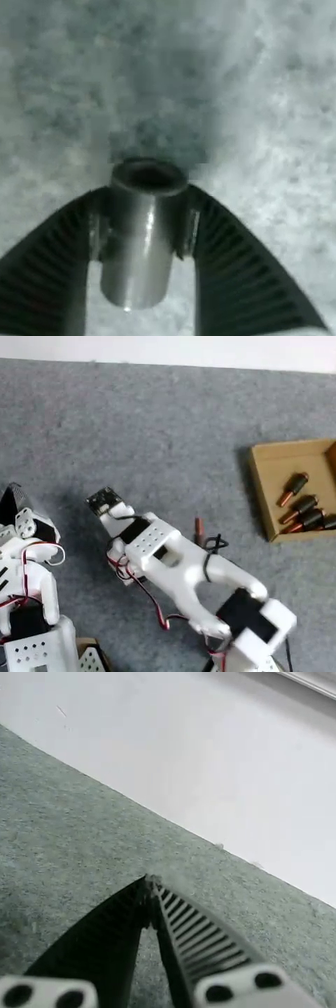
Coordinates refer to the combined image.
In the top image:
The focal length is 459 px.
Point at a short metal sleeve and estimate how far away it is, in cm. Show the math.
Pixel: (138, 250)
Endpoints: (131, 309), (149, 158)
Apparent size = √((149 − 131)² + (309 − 158)²) = 152 px
Actual size ≈ 3.8 cm
Distance = focal length × actual size ÷ apparent size = 459 × 3.8 ÷ 152 = 11.5 cm
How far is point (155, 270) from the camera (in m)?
0.114
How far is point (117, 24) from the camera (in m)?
0.114
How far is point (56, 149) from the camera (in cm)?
12.6
